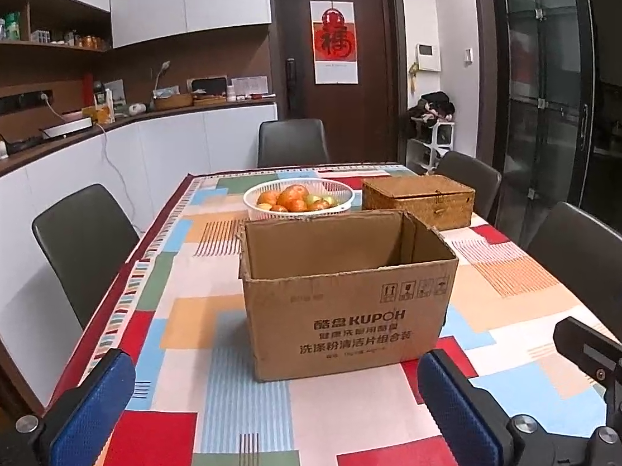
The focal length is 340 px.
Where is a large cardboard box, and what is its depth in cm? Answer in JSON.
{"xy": [349, 292], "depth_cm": 33.8}
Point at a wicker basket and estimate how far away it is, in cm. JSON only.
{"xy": [439, 201], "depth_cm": 70.6}
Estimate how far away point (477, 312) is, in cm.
47.5
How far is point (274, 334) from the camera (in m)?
0.357
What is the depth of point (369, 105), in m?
2.435
